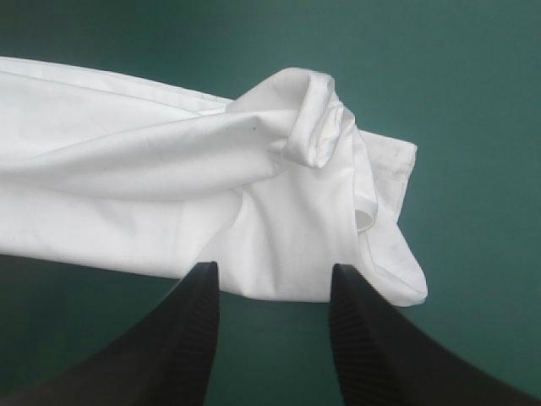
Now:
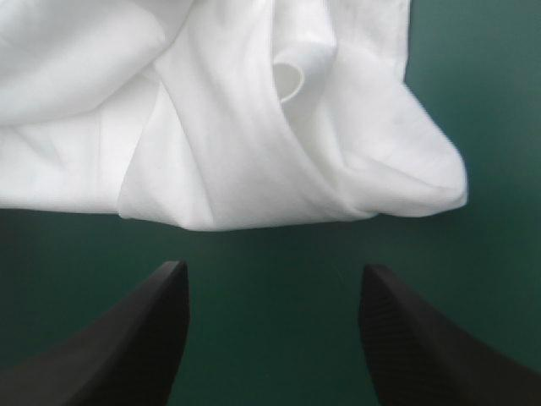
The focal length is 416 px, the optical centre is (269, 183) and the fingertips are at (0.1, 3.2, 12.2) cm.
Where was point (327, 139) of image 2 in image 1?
[365, 252]
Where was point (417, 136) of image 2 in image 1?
[402, 258]
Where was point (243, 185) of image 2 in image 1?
[313, 273]
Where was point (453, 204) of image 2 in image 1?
[420, 301]
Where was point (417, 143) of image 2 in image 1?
[402, 262]
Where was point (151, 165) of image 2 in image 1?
[231, 249]
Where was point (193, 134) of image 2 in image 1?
[279, 235]
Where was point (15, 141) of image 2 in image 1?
[88, 208]
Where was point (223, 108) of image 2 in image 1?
[313, 225]
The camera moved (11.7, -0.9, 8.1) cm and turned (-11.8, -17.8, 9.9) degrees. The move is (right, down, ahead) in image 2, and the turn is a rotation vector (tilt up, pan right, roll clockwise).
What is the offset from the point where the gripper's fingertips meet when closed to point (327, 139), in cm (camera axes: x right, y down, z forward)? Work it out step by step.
In image 1: (365, 252)
Lens distortion: small
Without the rotation = (365, 252) rotated by (11.8, 17.8, -9.9) degrees = (520, 137)
Parallax in x = 520 − 327 = 193 px
Pixels from centre = 520 − 269 = 251 px
Depth = (focal length × move right − pixels from centre × move ahead) / parallax = (416 × 11.7 − 251 × 8.1) / 193 = (4867.2 − 2033.1) / 193 = 2834.1 / 193 = 14.7 cm
Right of the camera = (x − centre x) × depth / focal length = (327 − 269) × 14.7 / 416 = 2.0 cm
Down from the camera = (y − centre y) × depth / focal length = (139 − 183) × 14.7 / 416 = -1.6 cm
From the fingertips = (right, down, depth) − fingertips = (2.0, -1.6, 14.7) − (0.1, 3.2, 12.2) = (1.9, -4.8, 2.5) cm
Between the fingers? no
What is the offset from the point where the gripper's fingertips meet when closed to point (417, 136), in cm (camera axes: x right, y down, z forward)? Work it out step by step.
In image 1: (402, 258)
Lens distortion: small
Without the rotation = (402, 258) rotated by (11.8, 17.8, -9.9) degrees = (569, 136)
Parallax in x = 569 − 417 = 152 px
Pixels from centre = 569 − 269 = 300 px
Depth = (focal length × move right − pixels from centre × move ahead) / parallax = (416 × 11.7 − 300 × 8.1) / 152 = (4867.2 − 2430) / 152 = 2437.2 / 152 = 16.0 cm
Right of the camera = (x − centre x) × depth / focal length = (417 − 269) × 16.0 / 416 = 5.7 cm
Down from the camera = (y − centre y) × depth / focal length = (136 − 183) × 16.0 / 416 = -1.8 cm
From the fingertips = (right, down, depth) − fingertips = (5.7, -1.8, 16.0) − (0.1, 3.2, 12.2) = (5.6, -5.0, 3.8) cm
Between the fingers? no
